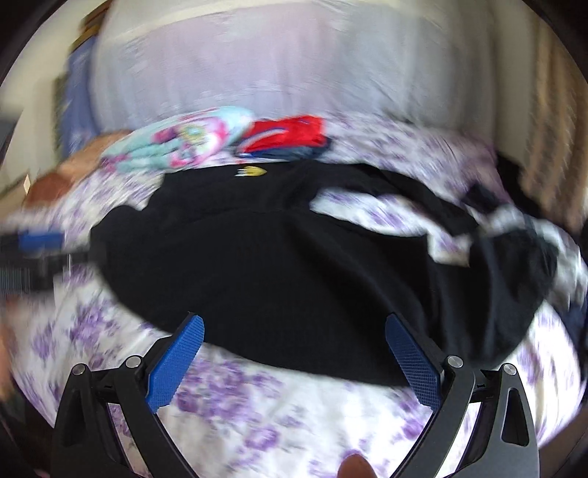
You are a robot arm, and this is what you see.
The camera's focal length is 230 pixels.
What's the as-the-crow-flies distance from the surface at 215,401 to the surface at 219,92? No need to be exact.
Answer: Around 97 centimetres.
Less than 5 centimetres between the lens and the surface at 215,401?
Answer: Nope
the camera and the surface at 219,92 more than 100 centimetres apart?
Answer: Nope
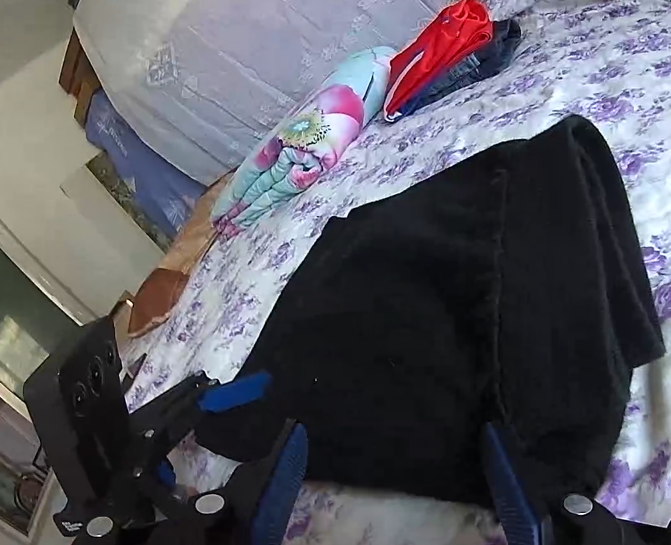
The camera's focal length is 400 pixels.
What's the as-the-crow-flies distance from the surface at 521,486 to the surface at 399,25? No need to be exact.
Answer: Around 96 centimetres.
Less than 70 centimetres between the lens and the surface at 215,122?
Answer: Nope
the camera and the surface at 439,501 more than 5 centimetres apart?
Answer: Yep
